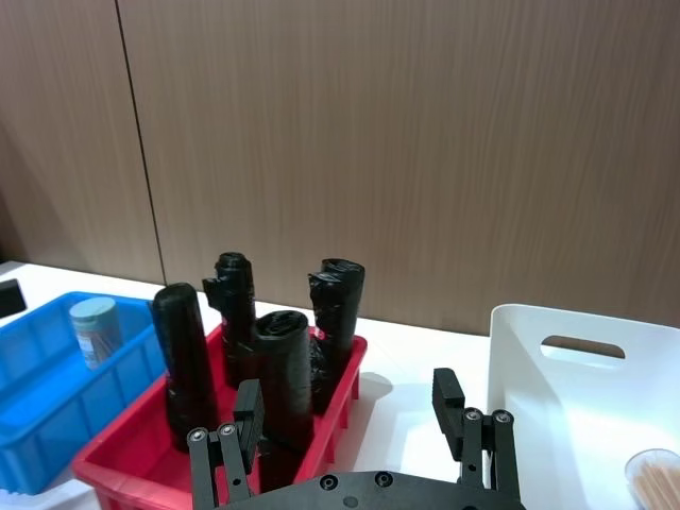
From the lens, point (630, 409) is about 17.0 in away.
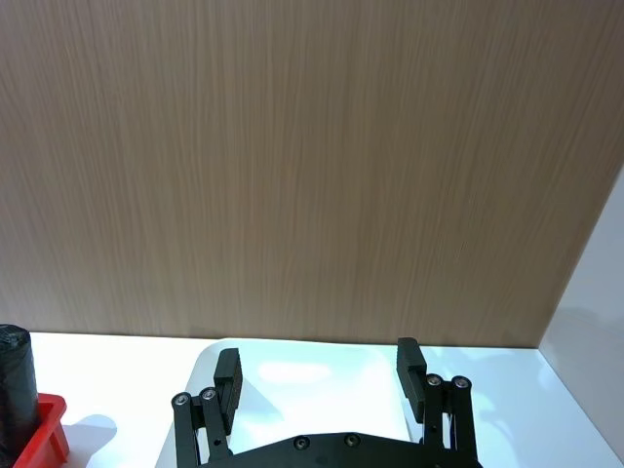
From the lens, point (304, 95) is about 15.7 in away.
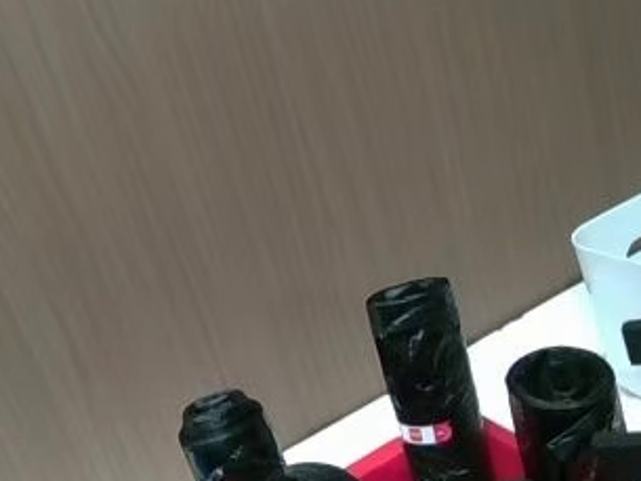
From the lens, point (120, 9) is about 20.6 in away.
